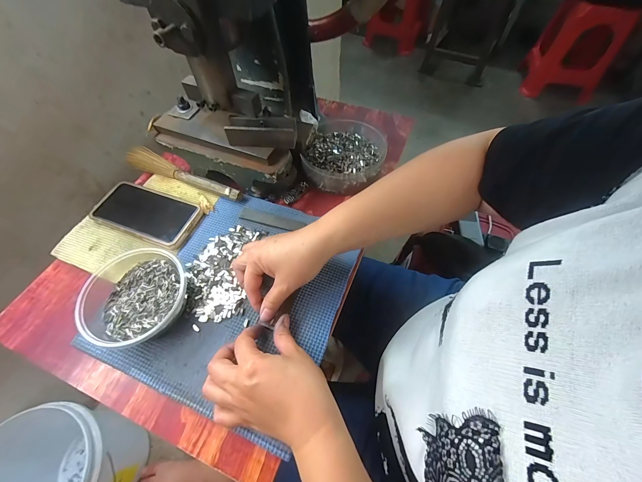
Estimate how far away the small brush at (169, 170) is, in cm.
45.7
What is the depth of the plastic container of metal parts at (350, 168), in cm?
46.9
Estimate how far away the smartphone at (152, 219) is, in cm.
42.2
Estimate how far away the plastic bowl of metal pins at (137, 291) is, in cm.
33.4
